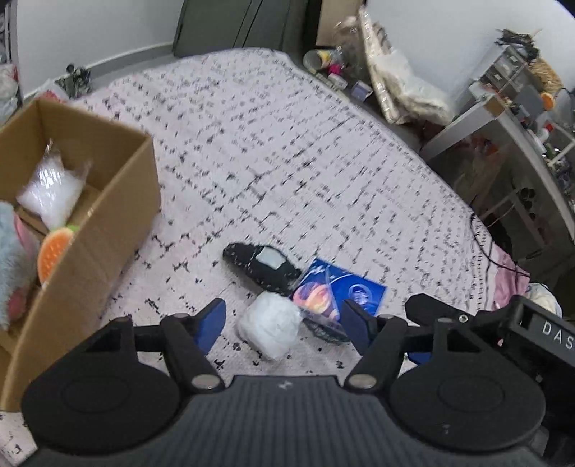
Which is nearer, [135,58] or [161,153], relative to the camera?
[161,153]

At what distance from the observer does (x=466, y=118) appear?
1.436ft

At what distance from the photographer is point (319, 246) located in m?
0.275

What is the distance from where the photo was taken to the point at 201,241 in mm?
232

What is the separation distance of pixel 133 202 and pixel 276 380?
0.507 feet

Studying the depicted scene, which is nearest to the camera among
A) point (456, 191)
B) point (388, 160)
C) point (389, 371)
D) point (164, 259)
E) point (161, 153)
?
point (389, 371)

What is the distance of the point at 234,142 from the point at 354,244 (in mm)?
187

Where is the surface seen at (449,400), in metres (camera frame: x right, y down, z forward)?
(0.039, 0.038, 0.045)

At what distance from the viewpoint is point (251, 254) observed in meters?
0.223

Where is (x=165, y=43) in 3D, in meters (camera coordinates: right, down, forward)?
(-0.677, -1.117, 1.108)

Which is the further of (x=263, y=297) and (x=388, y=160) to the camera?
(x=388, y=160)

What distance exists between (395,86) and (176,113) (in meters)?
0.561

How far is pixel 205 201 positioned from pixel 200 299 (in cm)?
9.9

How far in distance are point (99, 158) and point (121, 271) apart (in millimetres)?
98

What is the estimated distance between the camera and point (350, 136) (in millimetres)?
421

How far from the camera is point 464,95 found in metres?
0.659

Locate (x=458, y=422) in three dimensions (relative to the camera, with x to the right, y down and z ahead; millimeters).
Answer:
(37, 40, 38)

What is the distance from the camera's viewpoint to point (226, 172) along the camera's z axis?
280 mm

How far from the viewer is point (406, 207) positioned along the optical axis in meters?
0.377

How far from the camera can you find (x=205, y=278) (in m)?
0.217

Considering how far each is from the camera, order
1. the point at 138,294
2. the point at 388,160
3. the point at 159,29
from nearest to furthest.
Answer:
the point at 138,294
the point at 388,160
the point at 159,29

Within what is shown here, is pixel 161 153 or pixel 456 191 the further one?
pixel 456 191

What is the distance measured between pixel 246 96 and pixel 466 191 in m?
0.754
